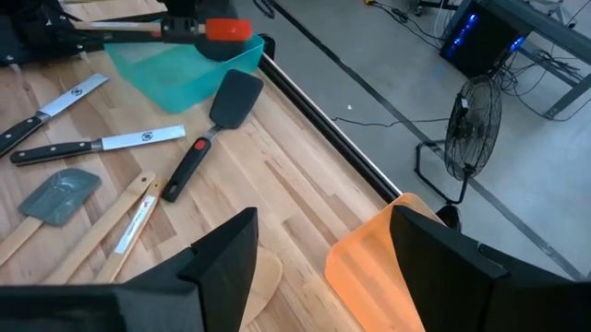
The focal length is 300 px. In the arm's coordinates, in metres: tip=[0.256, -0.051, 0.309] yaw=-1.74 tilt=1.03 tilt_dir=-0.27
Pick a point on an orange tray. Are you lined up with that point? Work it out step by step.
Orange tray: pixel (362, 272)
Where the gripper would land, going straight down: below the image
Gap right in the image ~ 0.133 m
Gap up in the image ~ 0.094 m
Image right, in the arm's axes = (cos(yaw), sin(yaw)) = (cos(-1.74), sin(-1.74)) = (-0.168, -0.986)
Image up, in the arm's axes = (-sin(yaw), cos(yaw)) = (0.986, -0.168)
Move = gap right * image right + gap up * image up = 0.133 * (-0.168, -0.986) + 0.094 * (0.986, -0.168) = (0.070, -0.147) m
Target = tip + move = (0.256, -0.051) + (0.070, -0.147) = (0.326, -0.198) m
Length of the move = sqrt(0.070**2 + (-0.147)**2) = 0.163 m
Lined up (within 0.02 m)? 0.163 >= 0.02, so no
